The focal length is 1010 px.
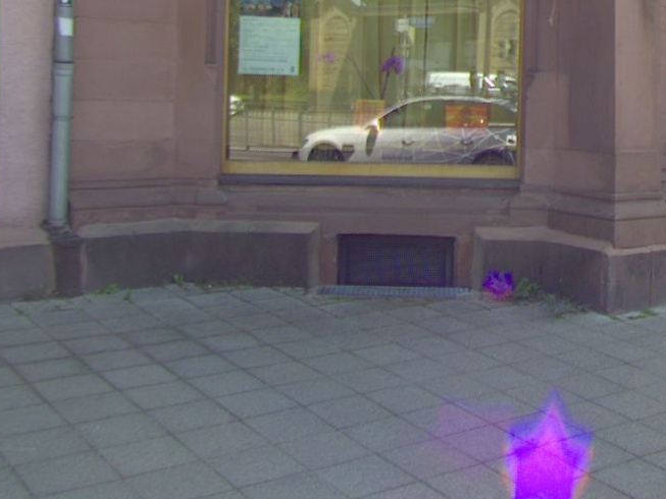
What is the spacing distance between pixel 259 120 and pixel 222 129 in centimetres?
60

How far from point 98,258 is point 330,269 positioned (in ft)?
4.77

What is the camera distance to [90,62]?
6.69 m

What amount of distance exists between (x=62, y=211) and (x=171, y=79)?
1080 millimetres

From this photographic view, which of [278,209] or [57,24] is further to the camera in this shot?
[278,209]

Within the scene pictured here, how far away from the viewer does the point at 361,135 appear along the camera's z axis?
7.71 meters

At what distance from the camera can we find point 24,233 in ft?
21.4

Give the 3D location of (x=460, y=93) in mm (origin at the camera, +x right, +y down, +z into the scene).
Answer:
(950, -1122, 7549)

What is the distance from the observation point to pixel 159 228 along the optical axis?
6.88m

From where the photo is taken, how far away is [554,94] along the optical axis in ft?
22.3

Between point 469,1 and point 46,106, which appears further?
point 469,1

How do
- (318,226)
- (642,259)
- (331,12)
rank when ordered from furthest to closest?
(331,12) > (318,226) > (642,259)

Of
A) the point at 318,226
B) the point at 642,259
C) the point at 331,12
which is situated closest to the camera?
the point at 642,259

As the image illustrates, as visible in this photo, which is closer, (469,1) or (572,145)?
(572,145)

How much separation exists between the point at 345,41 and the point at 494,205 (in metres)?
1.70

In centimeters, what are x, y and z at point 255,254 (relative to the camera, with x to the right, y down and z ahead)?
(-49, 2, 691)

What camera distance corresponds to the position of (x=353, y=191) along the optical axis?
7.09 meters

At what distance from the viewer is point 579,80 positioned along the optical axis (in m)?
6.60

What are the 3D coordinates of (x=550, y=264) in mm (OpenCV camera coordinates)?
(1450, 106, 6712)

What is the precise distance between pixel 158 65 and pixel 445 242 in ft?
7.33

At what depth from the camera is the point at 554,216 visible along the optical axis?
6.77 meters

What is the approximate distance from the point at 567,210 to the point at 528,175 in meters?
0.38

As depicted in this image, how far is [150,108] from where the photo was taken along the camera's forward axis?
6933mm
